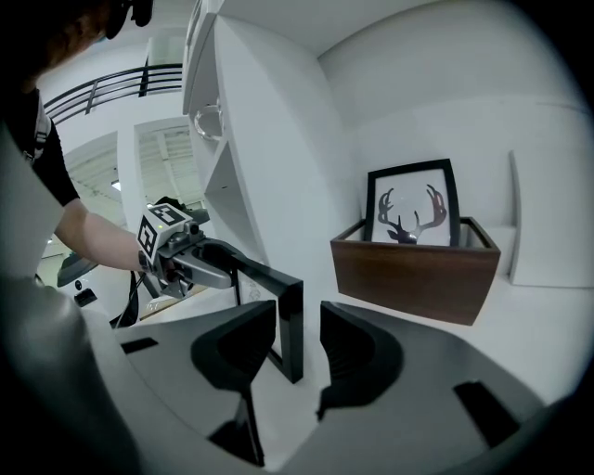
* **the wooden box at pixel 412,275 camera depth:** 5 inches
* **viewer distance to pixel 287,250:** 6 inches
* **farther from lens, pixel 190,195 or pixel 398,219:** pixel 190,195
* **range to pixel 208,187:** 10 inches
